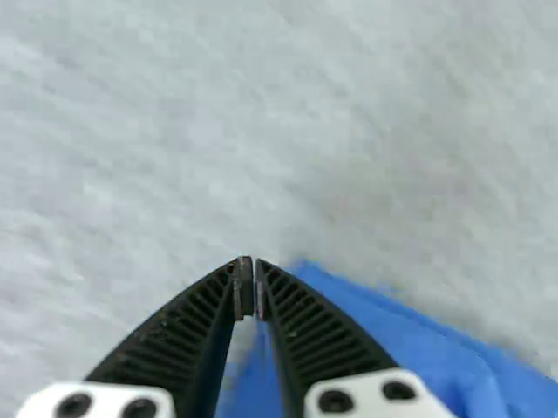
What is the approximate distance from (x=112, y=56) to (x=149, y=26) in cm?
2.0

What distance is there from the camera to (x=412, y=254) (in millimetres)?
207

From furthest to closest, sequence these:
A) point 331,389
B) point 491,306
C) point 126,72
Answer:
point 491,306 → point 126,72 → point 331,389

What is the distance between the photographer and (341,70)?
0.605 ft

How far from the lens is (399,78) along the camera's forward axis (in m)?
0.191

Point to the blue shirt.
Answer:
[392,349]

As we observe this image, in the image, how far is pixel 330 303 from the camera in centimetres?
10.2

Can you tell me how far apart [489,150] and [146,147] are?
17.2cm

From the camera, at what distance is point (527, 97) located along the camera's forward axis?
0.206m

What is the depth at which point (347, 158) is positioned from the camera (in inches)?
7.54

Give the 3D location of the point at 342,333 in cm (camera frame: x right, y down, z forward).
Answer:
(1.7, 3.0, 9.2)

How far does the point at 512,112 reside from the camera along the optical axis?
0.206 m

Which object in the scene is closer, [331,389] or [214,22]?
[331,389]

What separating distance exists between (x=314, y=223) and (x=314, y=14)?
0.096m

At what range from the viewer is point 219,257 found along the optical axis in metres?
0.189

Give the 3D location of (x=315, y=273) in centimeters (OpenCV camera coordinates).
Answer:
(2.4, 3.5, 19.7)

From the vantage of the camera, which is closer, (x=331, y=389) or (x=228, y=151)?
(x=331, y=389)

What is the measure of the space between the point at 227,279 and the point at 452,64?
157 mm
